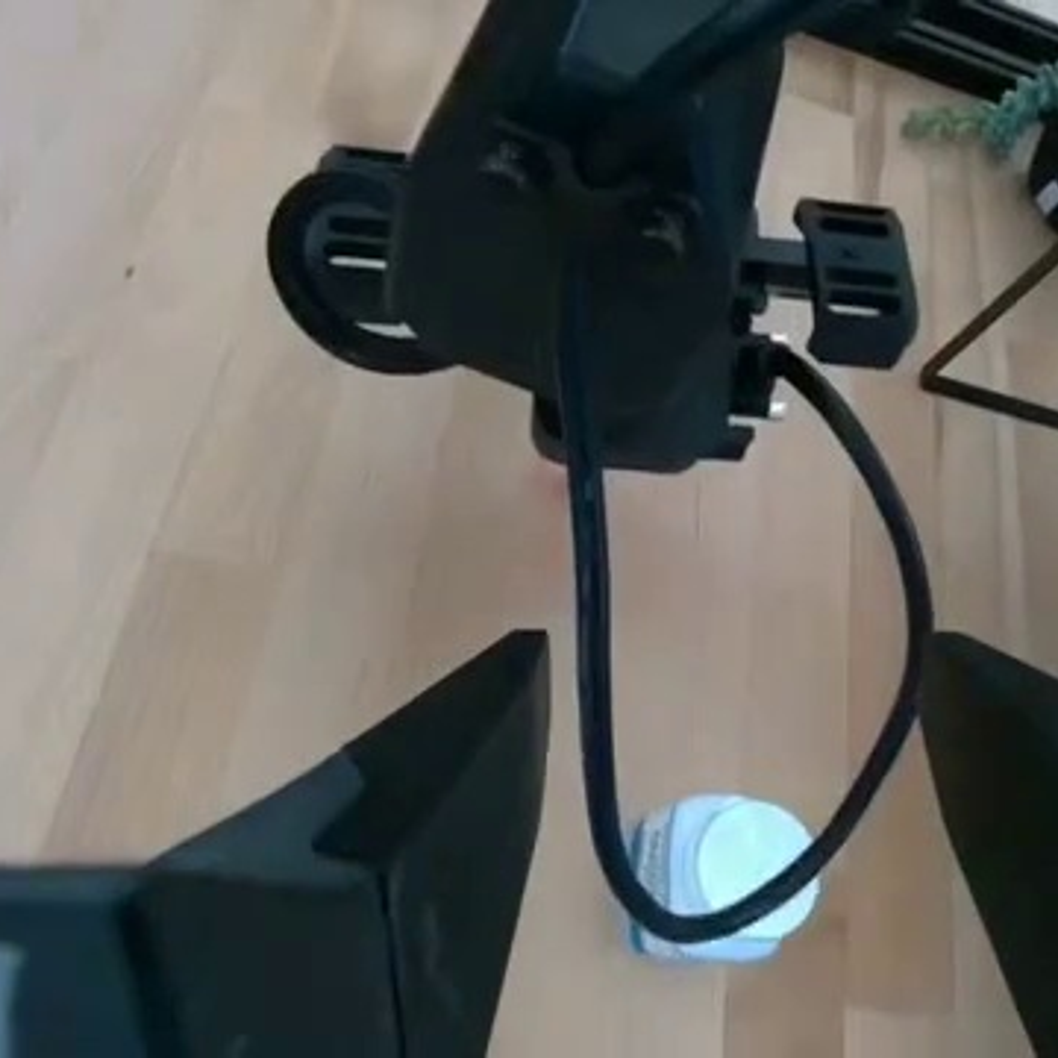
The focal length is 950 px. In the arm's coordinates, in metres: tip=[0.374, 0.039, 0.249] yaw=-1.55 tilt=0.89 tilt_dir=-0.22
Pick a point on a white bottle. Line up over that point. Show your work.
White bottle: at (712, 877)
Spot straight below the gripper: (456, 908)
Gap right in the picture: about 0.063 m
Gap up in the picture: about 0.003 m
Picture right, in the arm's axes = (cos(yaw), sin(yaw)) = (cos(-1.55), sin(-1.55)) = (0.021, -1.000)
Picture up, in the arm's axes = (-sin(yaw), cos(yaw)) = (1.000, 0.021)
Move = gap right * picture right + gap up * picture up = 0.063 * (0.021, -1.000) + 0.003 * (1.000, 0.021) = (0.004, -0.063) m
Goal = tip + move = (0.374, 0.039) + (0.004, -0.063) = (0.378, -0.024) m
Distance to move = sqrt(0.004^2 + (-0.063)^2) = 0.063 m
Lined up before moving (within 0.02 m)? 0.063 >= 0.02, so no
